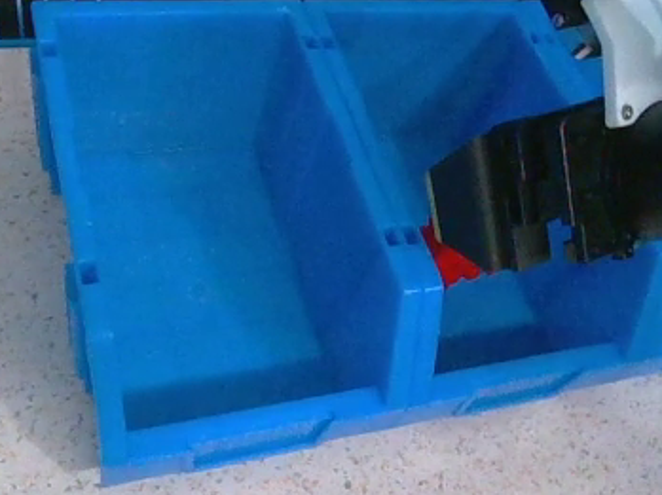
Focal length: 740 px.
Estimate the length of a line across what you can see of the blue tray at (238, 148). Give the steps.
Physical span ≈ 24.4 cm
Edges: (340, 3), (425, 417)
Span in the image = sqrt((425 - 340)^2 + (417 - 3)^2) = 423 px
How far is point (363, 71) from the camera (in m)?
0.474
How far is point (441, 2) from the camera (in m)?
0.456
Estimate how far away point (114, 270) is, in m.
0.439
